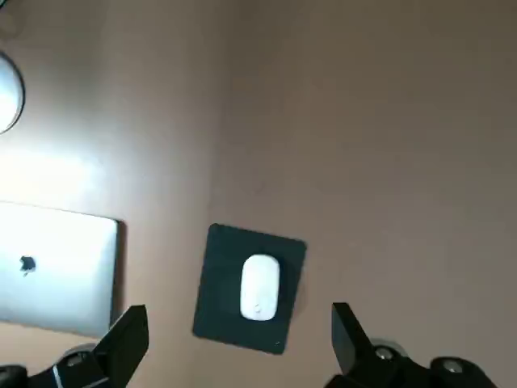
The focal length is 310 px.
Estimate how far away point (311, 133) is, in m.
0.487
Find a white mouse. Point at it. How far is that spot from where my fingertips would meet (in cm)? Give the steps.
Where the fingertips would meet: at (242, 305), depth ≈ 15.6 cm
White mouse: at (261, 270), depth ≈ 48.6 cm
Ahead = object depth − fingertip depth = 48.6 − 15.6 = 33.0 cm
Right of the fingertips ≈ 1.1 cm
Down from the fingertips ≈ 6.2 cm
Straight-line distance = √(ahead² + right² + down²) = √(33.0² + 1.1² + 6.2²) = 33.6 cm
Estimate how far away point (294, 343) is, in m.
0.535
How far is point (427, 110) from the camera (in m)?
0.469
